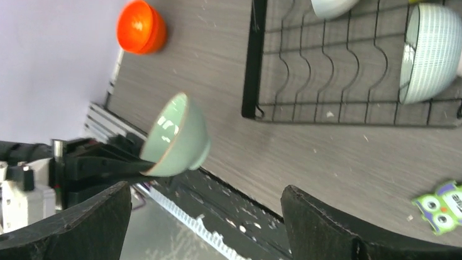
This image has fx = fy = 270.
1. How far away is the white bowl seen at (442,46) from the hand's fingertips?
Approx. 0.296m
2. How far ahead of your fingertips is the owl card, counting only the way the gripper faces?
Approx. 0.081m
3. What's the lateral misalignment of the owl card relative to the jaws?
Right by 0.301m
